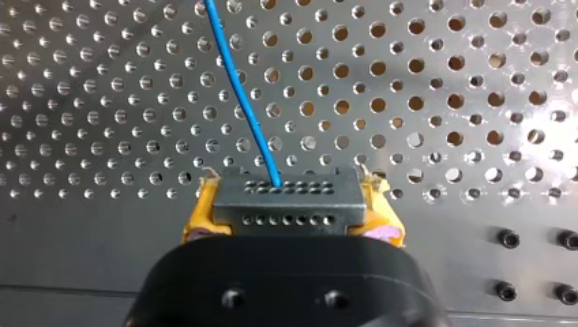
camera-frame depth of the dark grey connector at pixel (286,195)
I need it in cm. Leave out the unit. 11.7
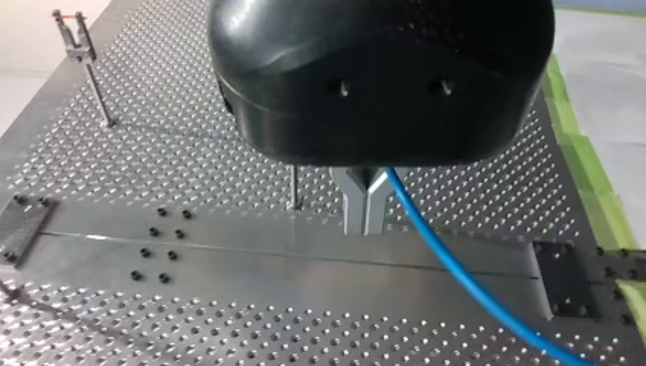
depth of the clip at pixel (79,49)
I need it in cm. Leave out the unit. 57.1
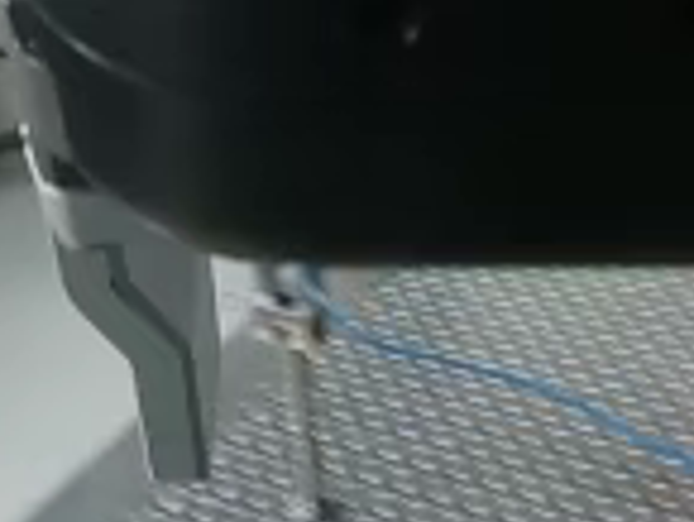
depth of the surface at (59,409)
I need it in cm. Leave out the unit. 197.8
